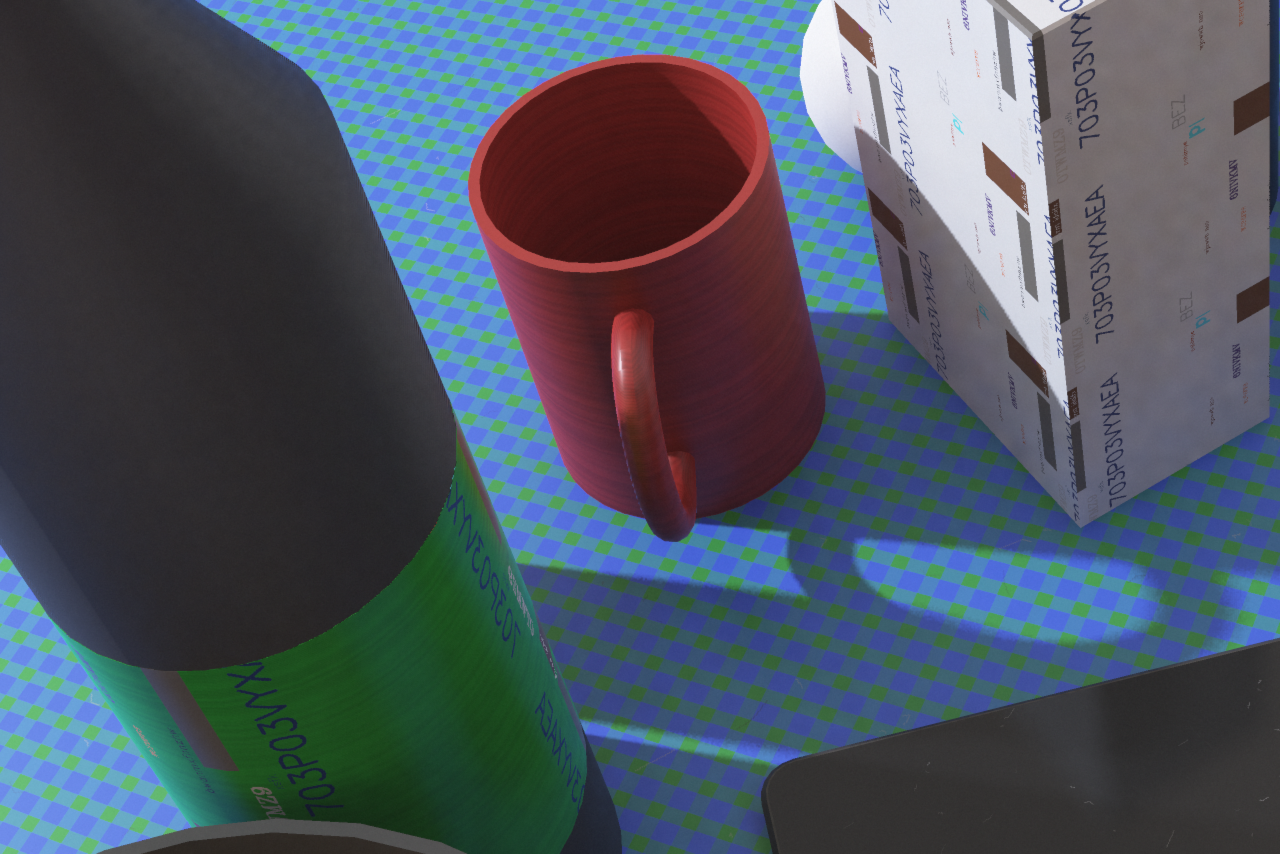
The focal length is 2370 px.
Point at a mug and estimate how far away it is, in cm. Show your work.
Position in the image: (663, 310)
Opposite edges: (583, 65), (741, 504)
Span in the image = √((741 − 583)² + (504 − 65)²) = 467 px
Real span ≈ 12.3 cm
Depth = focal length × real span ÷ span in the image = 2370 × 12.3 ÷ 467 = 62.4 cm
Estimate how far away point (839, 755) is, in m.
0.566
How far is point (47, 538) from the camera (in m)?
0.408
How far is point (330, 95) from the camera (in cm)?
77.4
